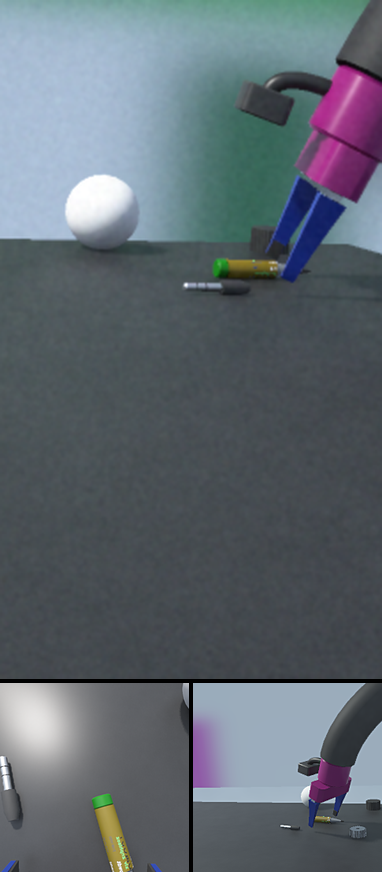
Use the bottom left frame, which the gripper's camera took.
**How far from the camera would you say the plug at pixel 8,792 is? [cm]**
~11.4 centimetres

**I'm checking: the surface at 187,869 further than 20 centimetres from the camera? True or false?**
false

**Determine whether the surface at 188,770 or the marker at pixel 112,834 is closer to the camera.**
the marker at pixel 112,834

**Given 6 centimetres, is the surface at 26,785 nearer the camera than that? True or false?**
false

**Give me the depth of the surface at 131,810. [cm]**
~13.2 centimetres

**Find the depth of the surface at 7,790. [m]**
~0.114 metres

